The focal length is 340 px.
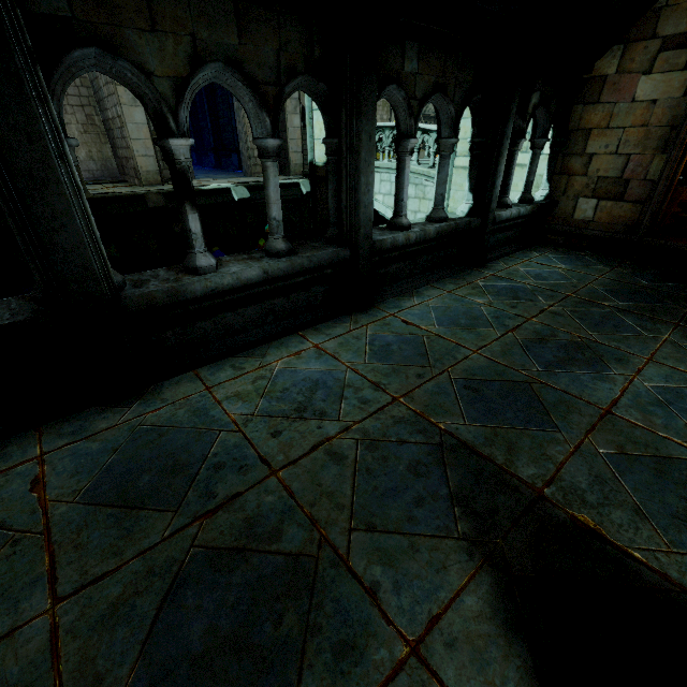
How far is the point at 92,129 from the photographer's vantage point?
1445 centimetres

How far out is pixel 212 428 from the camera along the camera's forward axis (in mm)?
3037

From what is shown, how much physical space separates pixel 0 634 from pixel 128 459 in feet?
3.71

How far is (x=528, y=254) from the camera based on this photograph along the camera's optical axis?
7.61 meters

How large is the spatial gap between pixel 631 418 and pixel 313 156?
4695 millimetres

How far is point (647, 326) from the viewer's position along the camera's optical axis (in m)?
4.63

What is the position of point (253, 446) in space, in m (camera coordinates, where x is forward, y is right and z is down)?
(2.86, -0.75, 0.85)

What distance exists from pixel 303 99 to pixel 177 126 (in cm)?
1943

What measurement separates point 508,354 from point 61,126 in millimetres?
4728

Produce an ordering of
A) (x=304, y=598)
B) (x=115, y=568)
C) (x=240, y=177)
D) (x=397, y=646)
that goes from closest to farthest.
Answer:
(x=397, y=646) < (x=304, y=598) < (x=115, y=568) < (x=240, y=177)

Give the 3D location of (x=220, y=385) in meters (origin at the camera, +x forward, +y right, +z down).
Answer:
(3.58, -1.28, 0.44)

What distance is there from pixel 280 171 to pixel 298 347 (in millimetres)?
15881

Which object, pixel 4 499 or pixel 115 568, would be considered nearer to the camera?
pixel 115 568

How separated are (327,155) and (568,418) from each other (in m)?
3.91

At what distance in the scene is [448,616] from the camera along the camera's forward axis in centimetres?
182

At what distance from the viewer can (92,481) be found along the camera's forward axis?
101 inches

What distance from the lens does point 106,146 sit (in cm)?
1488

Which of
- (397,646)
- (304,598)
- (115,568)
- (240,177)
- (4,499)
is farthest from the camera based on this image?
(240,177)

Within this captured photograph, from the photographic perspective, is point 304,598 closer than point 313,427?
Yes

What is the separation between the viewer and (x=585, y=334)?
14.6 ft

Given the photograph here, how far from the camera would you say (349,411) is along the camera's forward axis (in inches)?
127

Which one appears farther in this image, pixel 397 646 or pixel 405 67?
pixel 405 67

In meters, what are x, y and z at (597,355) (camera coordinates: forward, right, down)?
(4.02, 2.97, 0.14)
